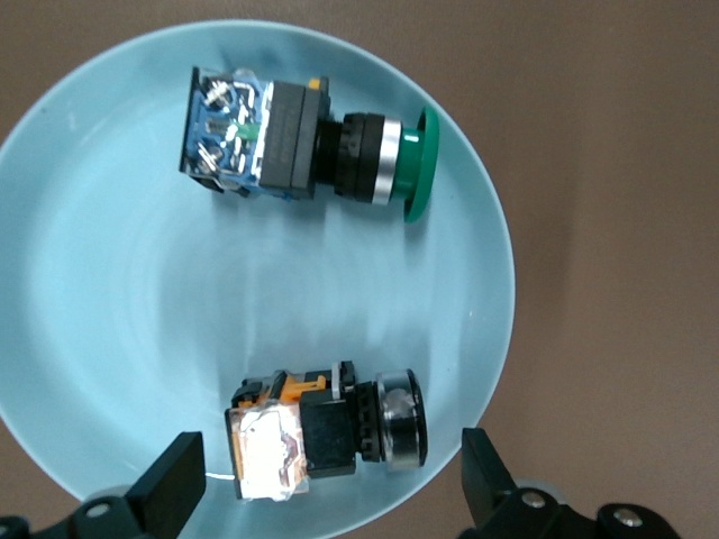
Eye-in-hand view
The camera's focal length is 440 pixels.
What's the planar correction from the current tool axis to the orange switch at (326, 432) (centimeters)? Number only. Positive means right and up.
-0.2, 1.0
Am I, at my fingertips, closer than 20cm to the blue plate at (101, 336)? (Y/N)
Y.
